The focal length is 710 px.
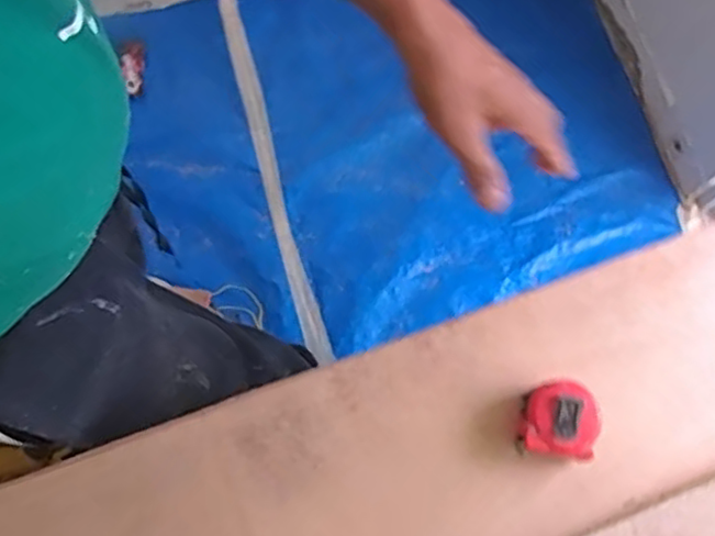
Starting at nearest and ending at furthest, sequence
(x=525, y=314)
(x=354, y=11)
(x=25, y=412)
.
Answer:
(x=25, y=412) → (x=525, y=314) → (x=354, y=11)

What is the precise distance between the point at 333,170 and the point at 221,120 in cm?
25.8

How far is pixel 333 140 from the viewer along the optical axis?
4.951 feet

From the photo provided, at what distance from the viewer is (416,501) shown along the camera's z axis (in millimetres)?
576

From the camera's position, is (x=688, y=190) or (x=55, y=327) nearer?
(x=55, y=327)

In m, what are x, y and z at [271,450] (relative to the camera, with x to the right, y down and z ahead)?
(-0.072, 0.153, 0.592)

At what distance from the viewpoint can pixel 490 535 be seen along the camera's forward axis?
1.859 feet

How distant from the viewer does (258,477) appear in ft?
1.914

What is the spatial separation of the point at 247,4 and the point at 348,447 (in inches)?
48.82

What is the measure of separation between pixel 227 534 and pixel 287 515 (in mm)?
49

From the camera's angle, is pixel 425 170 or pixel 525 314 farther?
pixel 425 170

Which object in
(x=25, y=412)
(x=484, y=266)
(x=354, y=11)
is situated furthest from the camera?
(x=354, y=11)

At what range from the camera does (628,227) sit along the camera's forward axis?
4.702ft

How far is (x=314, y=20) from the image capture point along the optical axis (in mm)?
1574

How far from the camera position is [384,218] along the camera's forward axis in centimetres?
145.4

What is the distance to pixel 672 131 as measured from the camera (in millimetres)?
1466

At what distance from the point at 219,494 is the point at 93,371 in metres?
0.152

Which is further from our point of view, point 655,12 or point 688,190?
point 655,12

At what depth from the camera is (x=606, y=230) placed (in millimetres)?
1440

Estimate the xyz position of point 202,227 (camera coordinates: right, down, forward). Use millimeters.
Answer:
(-308, -80, 1406)

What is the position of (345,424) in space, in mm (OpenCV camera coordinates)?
(-10, 133, 600)

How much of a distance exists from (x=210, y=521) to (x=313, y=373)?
0.145 meters

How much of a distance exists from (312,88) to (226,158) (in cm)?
25.4
